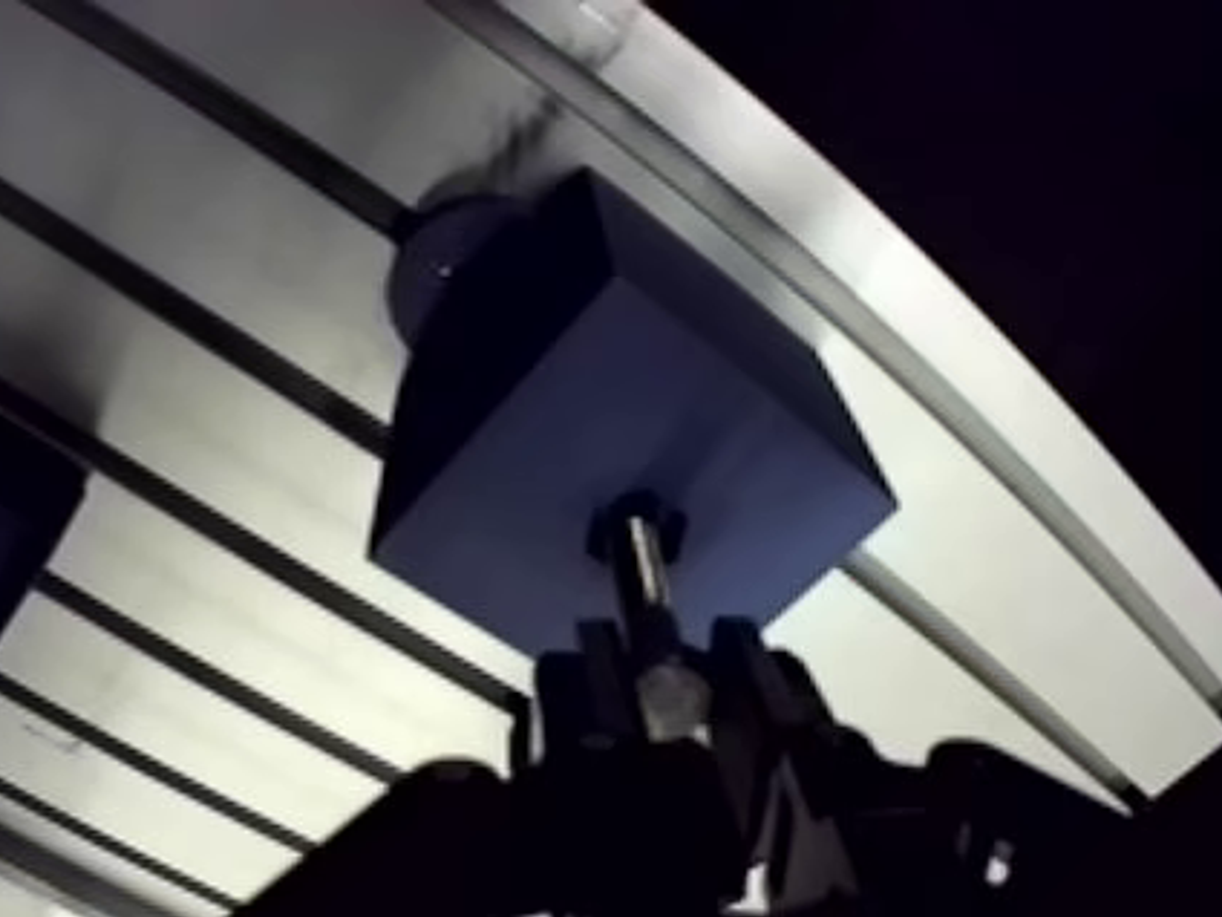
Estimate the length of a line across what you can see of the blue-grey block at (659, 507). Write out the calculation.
Real size ≈ 10.0 cm
Edge pixels: (429, 320), (783, 608)
Size in the image = √((783 - 429)² + (608 - 320)²) = 456 px
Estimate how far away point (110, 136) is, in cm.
23.4
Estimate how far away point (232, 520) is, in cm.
30.4
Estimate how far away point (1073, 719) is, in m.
0.329
